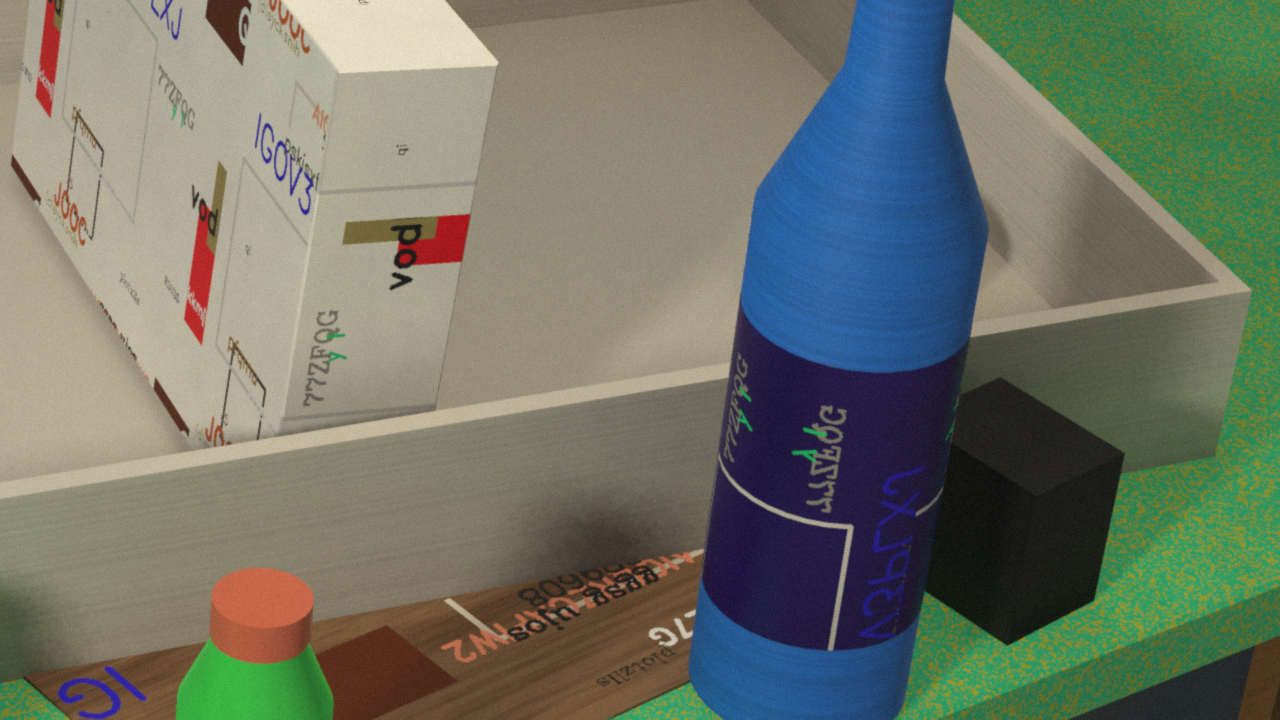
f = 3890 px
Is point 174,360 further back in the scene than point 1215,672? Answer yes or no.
no
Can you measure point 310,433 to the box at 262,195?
approximately 0.09m
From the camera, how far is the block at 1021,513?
approximately 1.35m
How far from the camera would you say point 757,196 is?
approximately 1.25m
